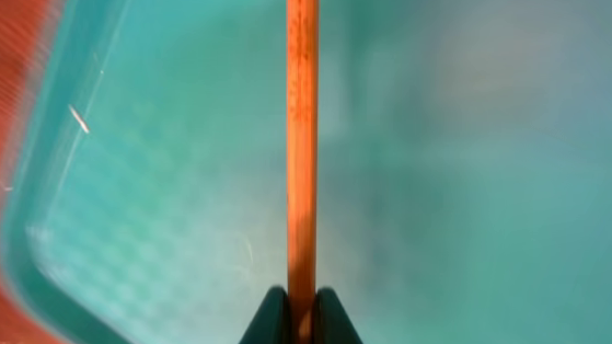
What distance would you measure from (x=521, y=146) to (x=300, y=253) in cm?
10.3

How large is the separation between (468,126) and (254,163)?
92mm

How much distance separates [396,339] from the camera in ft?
0.576

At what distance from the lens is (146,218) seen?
0.189m

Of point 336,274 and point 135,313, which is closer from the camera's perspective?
point 336,274

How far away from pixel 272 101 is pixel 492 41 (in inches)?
3.45

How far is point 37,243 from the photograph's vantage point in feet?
0.692

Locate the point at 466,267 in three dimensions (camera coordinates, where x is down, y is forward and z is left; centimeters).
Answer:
(4.3, 15.7, -7.1)

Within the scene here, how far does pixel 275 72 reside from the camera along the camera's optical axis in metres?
0.152

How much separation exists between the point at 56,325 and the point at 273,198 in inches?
6.59

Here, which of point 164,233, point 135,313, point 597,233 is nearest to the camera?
point 597,233

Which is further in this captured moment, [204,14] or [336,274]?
[336,274]

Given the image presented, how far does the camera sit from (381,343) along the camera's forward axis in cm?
17.8

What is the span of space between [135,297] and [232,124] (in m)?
0.126

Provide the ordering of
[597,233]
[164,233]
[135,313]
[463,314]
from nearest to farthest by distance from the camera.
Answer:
[597,233]
[463,314]
[164,233]
[135,313]

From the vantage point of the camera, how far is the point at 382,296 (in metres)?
0.170

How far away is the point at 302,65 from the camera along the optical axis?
0.266ft

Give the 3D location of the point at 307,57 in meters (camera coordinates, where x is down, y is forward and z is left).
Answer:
(-0.026, 0.081, 0.000)

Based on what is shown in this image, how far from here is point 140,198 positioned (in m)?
0.186

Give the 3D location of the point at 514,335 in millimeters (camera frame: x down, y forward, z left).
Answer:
(75, 162, -95)

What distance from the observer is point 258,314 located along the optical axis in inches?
3.00

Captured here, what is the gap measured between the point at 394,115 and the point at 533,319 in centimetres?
11.1

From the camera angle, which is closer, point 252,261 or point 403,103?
point 403,103
